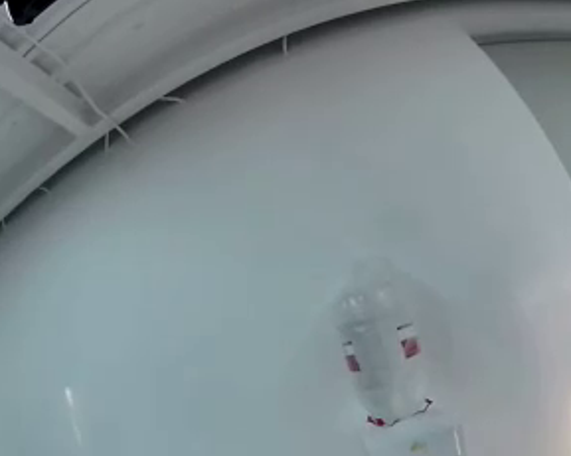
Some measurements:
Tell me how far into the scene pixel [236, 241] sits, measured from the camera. approximately 1374 millimeters
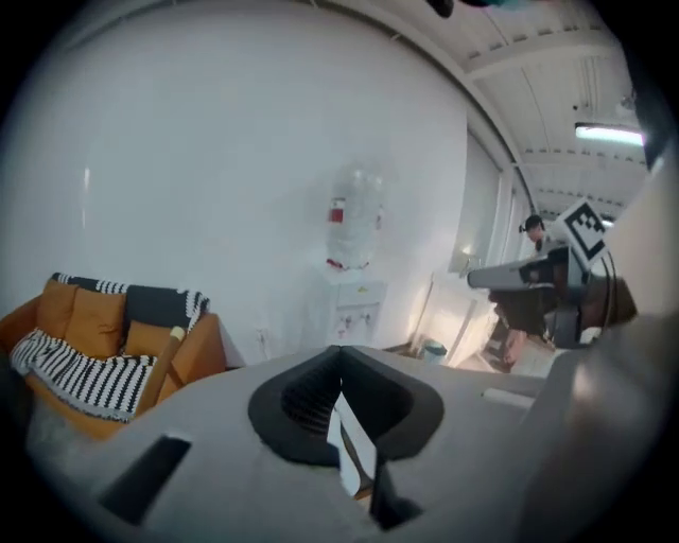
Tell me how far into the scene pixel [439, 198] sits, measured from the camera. approximately 1105 millimeters
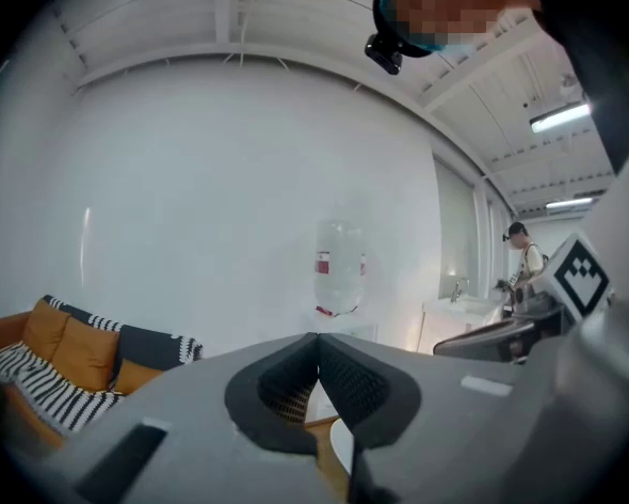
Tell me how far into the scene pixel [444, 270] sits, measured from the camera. approximately 1550 millimeters
